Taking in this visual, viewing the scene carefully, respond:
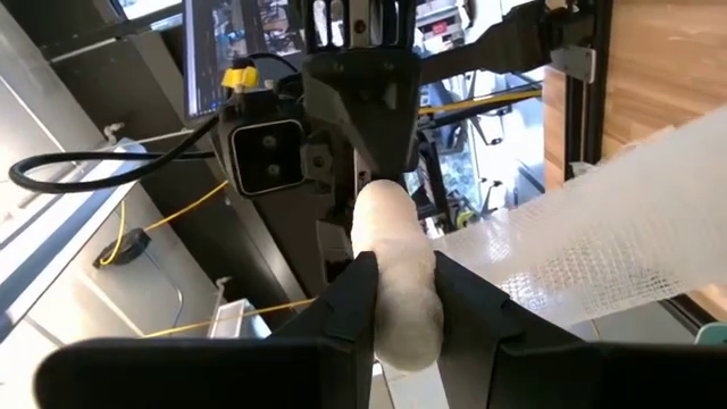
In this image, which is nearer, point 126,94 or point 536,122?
point 536,122

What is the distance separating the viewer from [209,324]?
11.961ft

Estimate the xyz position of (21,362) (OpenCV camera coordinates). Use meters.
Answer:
(-1.989, 0.888, 2.095)

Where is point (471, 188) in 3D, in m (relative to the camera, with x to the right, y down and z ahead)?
(1.063, -0.207, 3.714)

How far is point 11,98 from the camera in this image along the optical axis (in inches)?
96.51

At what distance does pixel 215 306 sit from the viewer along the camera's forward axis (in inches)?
153.81

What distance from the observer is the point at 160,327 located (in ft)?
10.279

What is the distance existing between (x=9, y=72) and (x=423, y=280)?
11.675ft

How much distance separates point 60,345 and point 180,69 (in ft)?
6.992

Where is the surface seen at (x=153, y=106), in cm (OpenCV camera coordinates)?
(-179.7, -86.3, 307.3)

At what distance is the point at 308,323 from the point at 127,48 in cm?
358.5

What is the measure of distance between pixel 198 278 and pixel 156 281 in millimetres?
569

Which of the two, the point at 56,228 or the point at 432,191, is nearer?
the point at 56,228

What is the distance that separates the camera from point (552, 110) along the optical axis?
74.4cm

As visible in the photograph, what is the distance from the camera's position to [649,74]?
489 mm

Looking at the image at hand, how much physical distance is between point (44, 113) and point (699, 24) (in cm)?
355.0

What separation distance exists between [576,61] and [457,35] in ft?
9.321

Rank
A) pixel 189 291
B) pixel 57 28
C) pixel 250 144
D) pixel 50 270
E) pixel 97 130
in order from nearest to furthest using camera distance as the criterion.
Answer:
pixel 250 144 < pixel 50 270 < pixel 57 28 < pixel 97 130 < pixel 189 291

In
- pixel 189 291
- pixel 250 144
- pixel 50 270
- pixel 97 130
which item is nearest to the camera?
pixel 250 144

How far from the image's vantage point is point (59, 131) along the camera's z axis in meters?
2.719

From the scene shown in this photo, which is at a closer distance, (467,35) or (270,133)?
(270,133)

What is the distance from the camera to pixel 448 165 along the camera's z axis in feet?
11.797

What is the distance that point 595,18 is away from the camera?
53.1 cm
